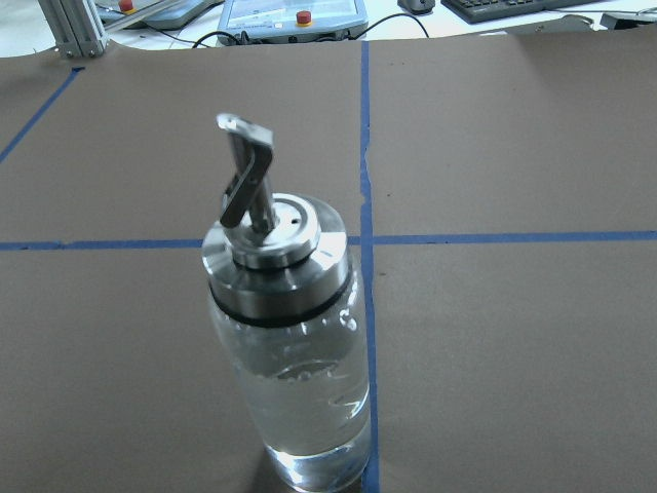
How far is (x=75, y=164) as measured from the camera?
498 millimetres

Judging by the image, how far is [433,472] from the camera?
26.4 cm

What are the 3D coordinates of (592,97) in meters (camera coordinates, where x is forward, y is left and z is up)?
(0.534, -0.296, 0.167)

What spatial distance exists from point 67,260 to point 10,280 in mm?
45

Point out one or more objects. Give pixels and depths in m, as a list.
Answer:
- bottle (287, 340): 0.165 m

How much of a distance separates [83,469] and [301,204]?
22.5cm

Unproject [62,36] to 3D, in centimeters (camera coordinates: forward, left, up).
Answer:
(65.4, 37.0, 28.8)

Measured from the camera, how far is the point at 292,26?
0.914 meters

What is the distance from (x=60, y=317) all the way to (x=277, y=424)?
23.6cm

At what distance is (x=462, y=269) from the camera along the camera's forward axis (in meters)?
0.367

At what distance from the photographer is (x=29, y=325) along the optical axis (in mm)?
353

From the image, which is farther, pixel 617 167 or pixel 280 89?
pixel 280 89

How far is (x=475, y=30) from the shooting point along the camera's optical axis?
925 millimetres

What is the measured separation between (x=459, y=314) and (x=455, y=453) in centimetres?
9.8

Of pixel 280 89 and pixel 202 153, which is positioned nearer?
pixel 202 153

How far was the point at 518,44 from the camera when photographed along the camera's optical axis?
637 mm

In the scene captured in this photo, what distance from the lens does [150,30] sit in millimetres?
1018

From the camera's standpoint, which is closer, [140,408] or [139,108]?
[140,408]
